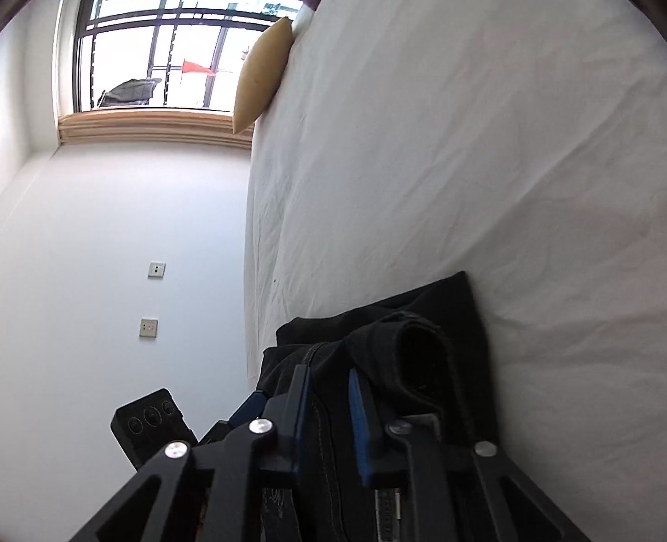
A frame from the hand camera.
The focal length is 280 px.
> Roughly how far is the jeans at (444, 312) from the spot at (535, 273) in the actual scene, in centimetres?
3.8 centimetres
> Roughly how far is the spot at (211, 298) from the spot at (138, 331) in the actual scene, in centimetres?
37.6 centimetres
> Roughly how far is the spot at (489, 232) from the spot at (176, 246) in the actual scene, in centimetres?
145.6 centimetres
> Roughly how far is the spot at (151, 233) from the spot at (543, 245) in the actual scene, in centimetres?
157.3 centimetres
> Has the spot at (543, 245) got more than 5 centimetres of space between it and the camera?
Yes
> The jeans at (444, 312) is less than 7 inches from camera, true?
Yes
